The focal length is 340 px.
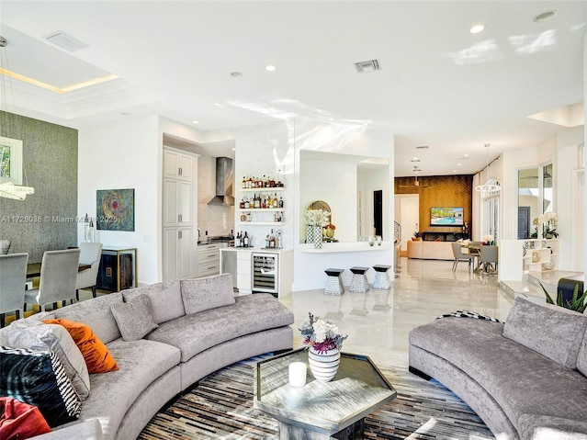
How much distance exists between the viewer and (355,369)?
237 centimetres

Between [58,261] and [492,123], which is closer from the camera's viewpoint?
[58,261]

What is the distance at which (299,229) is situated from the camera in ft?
21.9

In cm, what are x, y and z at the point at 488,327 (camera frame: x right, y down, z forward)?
(170, 94, 294)

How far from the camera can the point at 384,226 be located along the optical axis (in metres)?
7.32

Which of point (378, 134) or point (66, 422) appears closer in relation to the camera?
point (66, 422)

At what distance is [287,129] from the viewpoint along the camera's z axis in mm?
6449

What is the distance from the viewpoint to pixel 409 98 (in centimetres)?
516

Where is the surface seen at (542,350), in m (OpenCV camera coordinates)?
(1.78, 0.93, 2.41)

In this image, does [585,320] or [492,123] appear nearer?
[585,320]

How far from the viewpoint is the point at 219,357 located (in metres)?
2.94

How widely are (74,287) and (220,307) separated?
257cm

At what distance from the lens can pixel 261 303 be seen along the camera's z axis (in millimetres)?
3612

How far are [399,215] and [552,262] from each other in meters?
7.07

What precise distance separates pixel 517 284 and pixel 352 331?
14.4ft

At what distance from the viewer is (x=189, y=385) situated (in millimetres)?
2695

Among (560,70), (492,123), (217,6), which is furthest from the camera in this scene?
(492,123)

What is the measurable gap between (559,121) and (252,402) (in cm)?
766

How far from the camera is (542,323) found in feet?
8.16

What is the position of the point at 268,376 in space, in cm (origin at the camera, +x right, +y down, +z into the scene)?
(-16, 104, 224)

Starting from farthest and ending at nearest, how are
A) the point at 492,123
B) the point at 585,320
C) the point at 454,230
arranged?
the point at 454,230
the point at 492,123
the point at 585,320

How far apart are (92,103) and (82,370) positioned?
18.3ft

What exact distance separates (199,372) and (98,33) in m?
3.39
